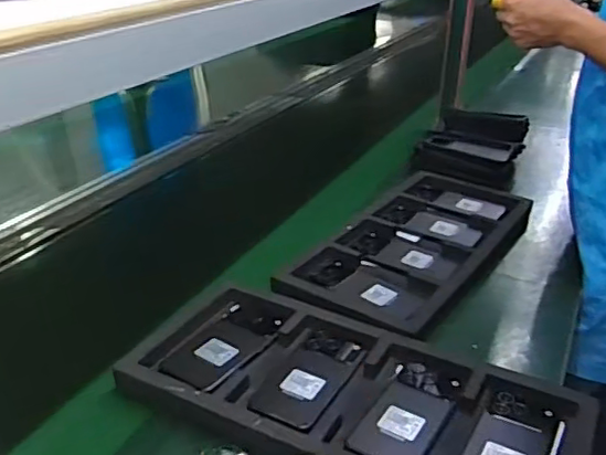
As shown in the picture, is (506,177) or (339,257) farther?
(506,177)

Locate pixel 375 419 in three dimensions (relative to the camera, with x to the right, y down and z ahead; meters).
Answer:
(0.077, 0.202, 0.688)

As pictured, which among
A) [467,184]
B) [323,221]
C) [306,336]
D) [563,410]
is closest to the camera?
[563,410]

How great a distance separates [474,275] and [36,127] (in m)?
1.723

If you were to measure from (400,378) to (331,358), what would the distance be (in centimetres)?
8.3

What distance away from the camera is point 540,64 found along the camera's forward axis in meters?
2.093

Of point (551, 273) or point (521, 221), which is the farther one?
point (521, 221)

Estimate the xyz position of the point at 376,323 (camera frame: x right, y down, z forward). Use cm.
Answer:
(9.2, 11.9, 81.6)

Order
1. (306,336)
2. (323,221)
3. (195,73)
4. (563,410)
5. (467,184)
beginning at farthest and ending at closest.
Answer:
(195,73) > (467,184) > (323,221) > (306,336) > (563,410)

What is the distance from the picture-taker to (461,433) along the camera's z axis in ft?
2.222

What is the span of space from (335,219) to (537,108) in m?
1.224

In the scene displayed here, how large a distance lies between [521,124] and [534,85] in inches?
30.91

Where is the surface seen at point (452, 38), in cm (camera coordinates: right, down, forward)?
(33.7, -42.8, 149.1)

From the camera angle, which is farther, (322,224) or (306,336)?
(322,224)

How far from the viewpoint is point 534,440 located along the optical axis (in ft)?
2.205

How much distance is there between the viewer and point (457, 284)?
3.016ft

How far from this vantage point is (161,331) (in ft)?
2.779

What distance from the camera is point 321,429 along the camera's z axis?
662 mm

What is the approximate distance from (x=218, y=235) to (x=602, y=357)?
769 millimetres

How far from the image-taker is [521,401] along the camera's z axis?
28.22 inches

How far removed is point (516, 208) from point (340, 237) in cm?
36.1

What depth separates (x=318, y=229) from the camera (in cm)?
105.1

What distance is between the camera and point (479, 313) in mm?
911
